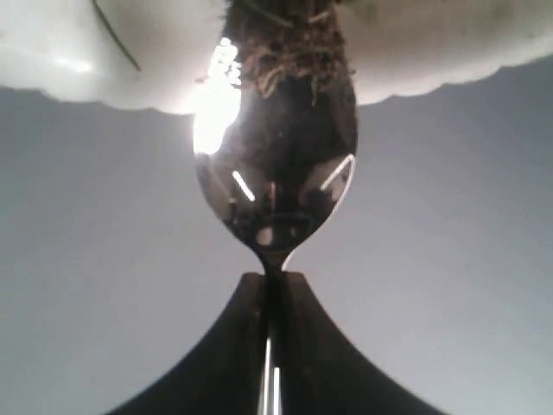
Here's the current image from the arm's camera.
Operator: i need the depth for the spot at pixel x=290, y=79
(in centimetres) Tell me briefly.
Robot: Seen from the camera, the spot at pixel x=290, y=79 lies at a depth of 10.4 cm.
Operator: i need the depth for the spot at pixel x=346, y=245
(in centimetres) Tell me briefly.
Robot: Seen from the camera, the spot at pixel x=346, y=245 lies at a depth of 57.1 cm.
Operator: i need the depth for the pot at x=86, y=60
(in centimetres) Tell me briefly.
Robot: Seen from the camera, the pot at x=86, y=60 lies at a depth of 10.3 cm.
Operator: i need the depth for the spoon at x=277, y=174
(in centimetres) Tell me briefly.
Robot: Seen from the camera, the spoon at x=277, y=174 lies at a depth of 10.8 cm.
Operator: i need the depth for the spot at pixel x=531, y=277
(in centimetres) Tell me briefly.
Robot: Seen from the camera, the spot at pixel x=531, y=277 lies at a depth of 58.3 cm.
